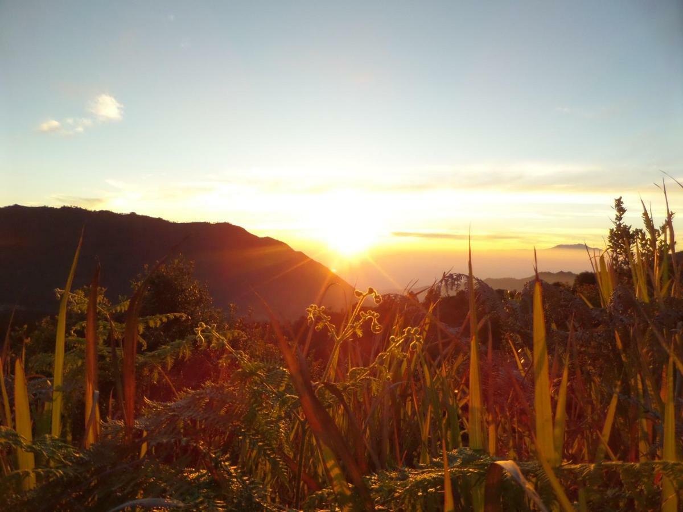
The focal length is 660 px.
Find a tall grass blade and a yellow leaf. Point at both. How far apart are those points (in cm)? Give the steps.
Tall grass blade: pixel (473, 371), depth ≈ 133.1 cm
Yellow leaf: pixel (24, 424), depth ≈ 139.6 cm
Gap across the image ≈ 94.1 cm
Depth gap = 139.6 − 133.1 = 6.5 cm
Distance = √(gap across the image² + depth gap²) = √(94.1² + 6.5²) = 94.3 cm
